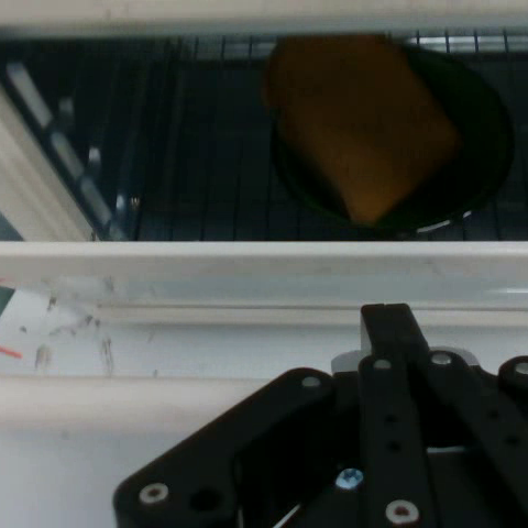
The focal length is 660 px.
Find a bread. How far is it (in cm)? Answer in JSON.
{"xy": [366, 123], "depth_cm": 45.1}
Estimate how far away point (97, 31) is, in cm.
23.7
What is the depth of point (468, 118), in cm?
46.7
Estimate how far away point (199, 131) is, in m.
0.577
